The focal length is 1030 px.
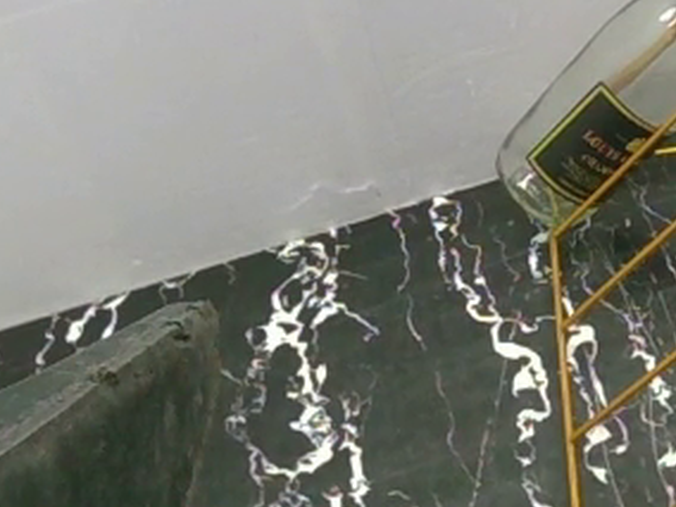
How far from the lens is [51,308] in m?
0.832

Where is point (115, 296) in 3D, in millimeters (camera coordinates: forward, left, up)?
(825, 162, -31)

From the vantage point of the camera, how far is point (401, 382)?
26.57 inches

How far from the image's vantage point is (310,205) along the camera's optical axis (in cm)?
79.7

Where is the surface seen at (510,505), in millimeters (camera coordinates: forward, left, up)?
(585, -100, -144)

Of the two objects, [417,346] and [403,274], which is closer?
[417,346]

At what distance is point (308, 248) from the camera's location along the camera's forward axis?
0.797 metres

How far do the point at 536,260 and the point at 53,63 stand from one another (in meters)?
0.346

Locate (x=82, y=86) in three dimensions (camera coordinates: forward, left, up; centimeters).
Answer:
(71.7, 16.4, 11.1)

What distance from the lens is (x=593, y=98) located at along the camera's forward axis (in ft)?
2.080

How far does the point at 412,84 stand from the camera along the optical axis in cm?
74.0

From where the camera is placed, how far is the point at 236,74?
722mm

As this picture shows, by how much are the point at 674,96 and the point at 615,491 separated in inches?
9.79

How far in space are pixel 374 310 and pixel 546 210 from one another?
139 mm

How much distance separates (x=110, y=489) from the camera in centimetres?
12.1

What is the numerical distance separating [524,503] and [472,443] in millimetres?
55

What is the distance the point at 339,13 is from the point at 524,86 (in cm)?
15.0

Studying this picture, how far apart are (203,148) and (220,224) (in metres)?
0.068

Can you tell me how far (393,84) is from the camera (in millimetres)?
738
